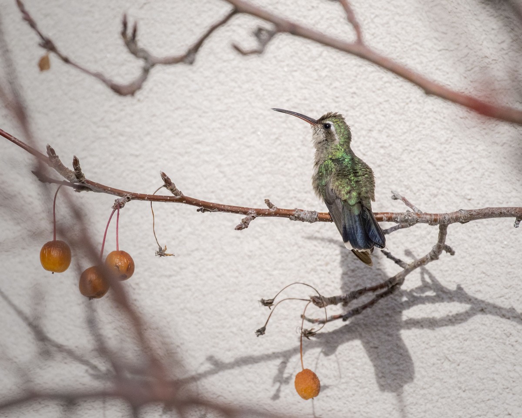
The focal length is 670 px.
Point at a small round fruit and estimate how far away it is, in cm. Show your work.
Location: (93, 282)
Edges: (93, 265), (94, 298)
Size in the image = sqrt((94 - 93)^2 + (298 - 265)^2) = 33 px
Actual size: about 1.3 cm
Distance = focal length * actual size / size in the image = 670 * 1.3 / 33 = 26.4 cm
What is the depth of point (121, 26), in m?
0.35
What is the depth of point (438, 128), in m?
0.34
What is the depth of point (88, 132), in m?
0.35
